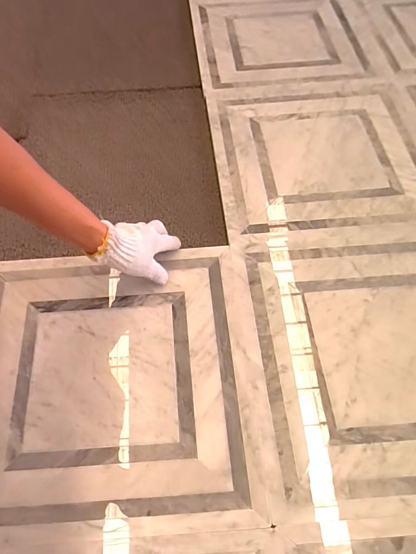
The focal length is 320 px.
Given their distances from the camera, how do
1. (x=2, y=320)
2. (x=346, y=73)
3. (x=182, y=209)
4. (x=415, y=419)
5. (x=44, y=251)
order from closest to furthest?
(x=415, y=419) < (x=2, y=320) < (x=44, y=251) < (x=182, y=209) < (x=346, y=73)

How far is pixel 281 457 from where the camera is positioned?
370mm

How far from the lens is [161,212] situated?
1.984 feet

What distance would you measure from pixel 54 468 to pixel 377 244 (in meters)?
0.58

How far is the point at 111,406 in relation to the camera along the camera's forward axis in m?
0.40

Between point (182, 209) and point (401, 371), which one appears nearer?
point (401, 371)

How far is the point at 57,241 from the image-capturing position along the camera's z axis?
55.4 centimetres

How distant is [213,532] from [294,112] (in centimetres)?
77.0

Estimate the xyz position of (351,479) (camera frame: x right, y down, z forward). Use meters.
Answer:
(0.172, 0.245, 0.361)

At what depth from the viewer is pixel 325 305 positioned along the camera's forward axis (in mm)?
496

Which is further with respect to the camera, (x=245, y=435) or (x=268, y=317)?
(x=268, y=317)

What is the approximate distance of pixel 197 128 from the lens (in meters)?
0.74

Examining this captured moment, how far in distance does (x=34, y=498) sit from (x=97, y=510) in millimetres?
78

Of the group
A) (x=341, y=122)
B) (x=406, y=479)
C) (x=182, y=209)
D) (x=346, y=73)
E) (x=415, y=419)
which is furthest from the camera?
(x=346, y=73)

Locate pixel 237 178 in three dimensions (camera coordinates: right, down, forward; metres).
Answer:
(0.050, -0.169, 0.641)

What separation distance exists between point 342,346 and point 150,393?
0.28 meters

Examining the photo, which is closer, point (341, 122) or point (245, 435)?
point (245, 435)

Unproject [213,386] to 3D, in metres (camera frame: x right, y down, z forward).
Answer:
(0.007, 0.151, 0.416)

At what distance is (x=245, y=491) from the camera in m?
0.35

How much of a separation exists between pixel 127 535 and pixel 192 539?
0.245 ft

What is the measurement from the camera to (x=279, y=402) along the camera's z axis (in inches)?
16.12

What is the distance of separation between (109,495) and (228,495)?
0.465 ft

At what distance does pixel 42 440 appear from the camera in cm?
36.5
